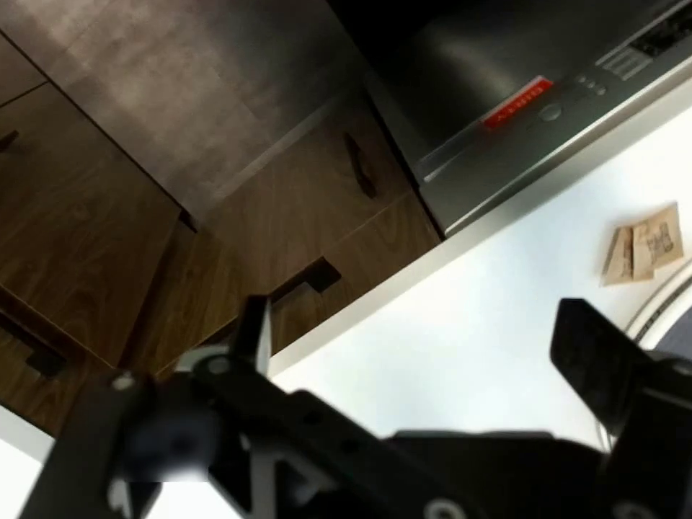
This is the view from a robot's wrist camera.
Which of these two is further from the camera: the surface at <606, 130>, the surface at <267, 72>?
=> The surface at <267, 72>
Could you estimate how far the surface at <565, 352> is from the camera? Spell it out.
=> Sixteen centimetres
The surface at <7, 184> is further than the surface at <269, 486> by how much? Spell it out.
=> Sixty-nine centimetres
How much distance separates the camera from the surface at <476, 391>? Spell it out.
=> Fifty-eight centimetres
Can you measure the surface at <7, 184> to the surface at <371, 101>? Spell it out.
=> Sixty-four centimetres
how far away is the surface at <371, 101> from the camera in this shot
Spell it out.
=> One hundred centimetres
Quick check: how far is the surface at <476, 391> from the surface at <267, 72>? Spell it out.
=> Ninety centimetres
